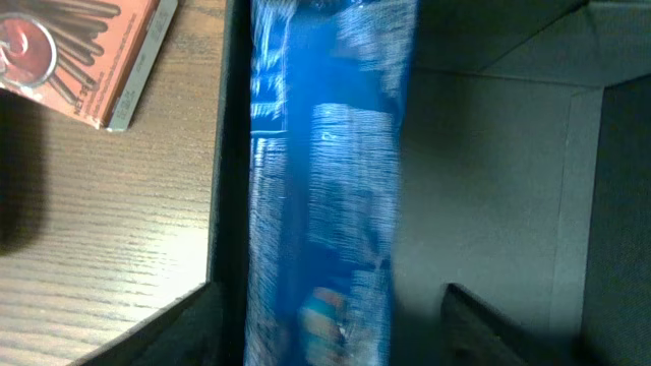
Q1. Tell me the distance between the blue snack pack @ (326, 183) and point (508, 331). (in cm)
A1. 4.9 cm or so.

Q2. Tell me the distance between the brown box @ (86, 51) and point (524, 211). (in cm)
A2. 23.6 cm or so.

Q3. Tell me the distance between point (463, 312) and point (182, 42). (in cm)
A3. 18.2 cm or so.

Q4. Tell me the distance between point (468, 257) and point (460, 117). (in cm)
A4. 7.8 cm or so.

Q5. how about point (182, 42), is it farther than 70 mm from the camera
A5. Yep

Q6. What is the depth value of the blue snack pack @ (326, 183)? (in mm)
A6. About 77 mm from the camera.

